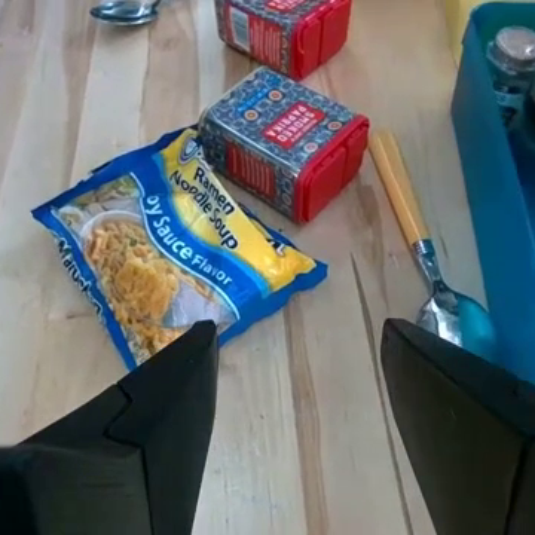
What left-right and up-down translation of the end effector aligns it with the paprika tin at (283, 135), leaving depth alone? 0.0 inches left, 1.1 inches up.
The packet at (176, 262), left or right of the fingertips, and how much? 2.2 inches left.
